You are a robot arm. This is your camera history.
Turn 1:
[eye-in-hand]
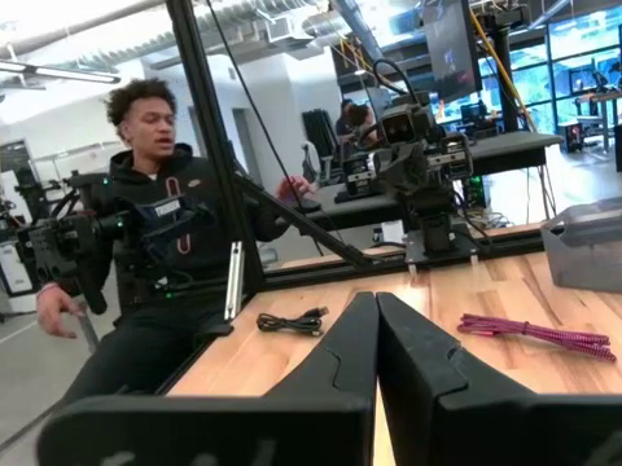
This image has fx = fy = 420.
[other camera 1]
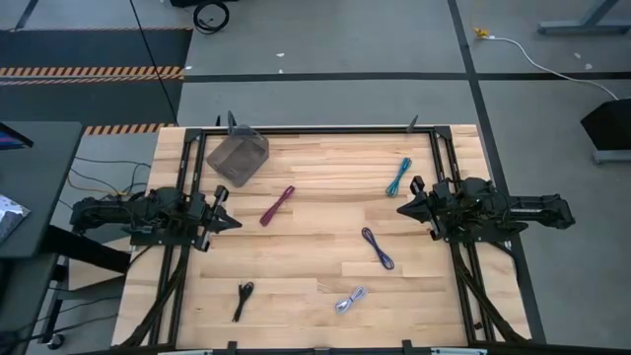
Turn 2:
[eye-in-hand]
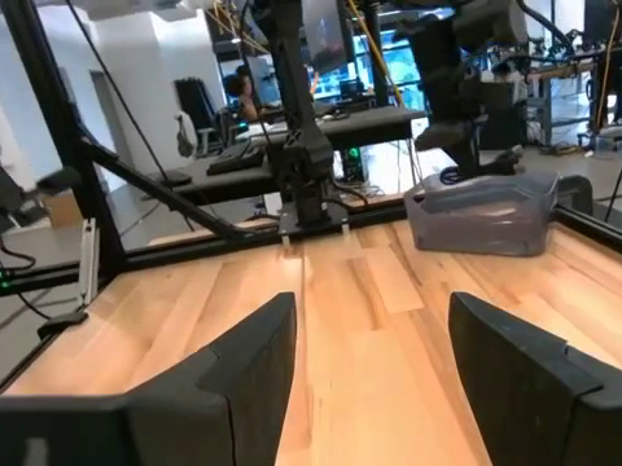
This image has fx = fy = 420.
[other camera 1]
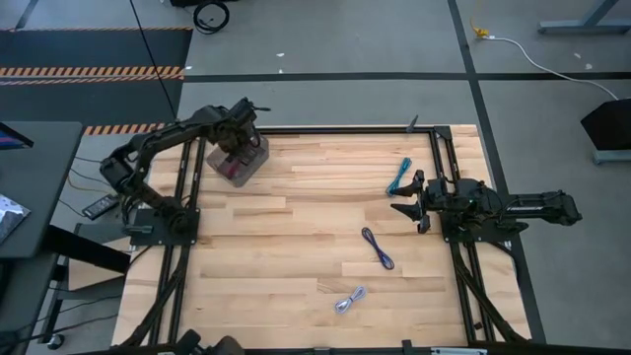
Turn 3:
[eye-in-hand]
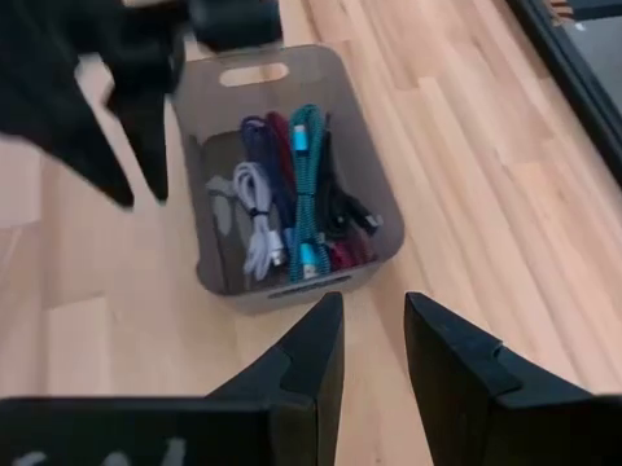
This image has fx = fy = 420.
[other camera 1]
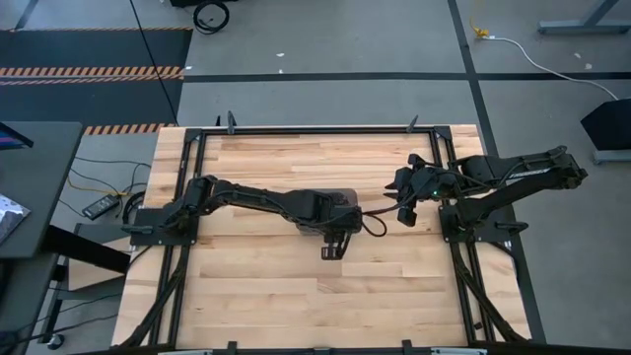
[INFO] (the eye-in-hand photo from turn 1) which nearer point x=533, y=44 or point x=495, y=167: Point x=495, y=167
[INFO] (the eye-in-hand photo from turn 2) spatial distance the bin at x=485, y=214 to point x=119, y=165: 586 mm
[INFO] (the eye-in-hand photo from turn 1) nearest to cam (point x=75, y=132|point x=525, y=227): Point x=525, y=227
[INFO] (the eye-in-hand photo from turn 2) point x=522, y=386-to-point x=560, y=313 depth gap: 327 mm
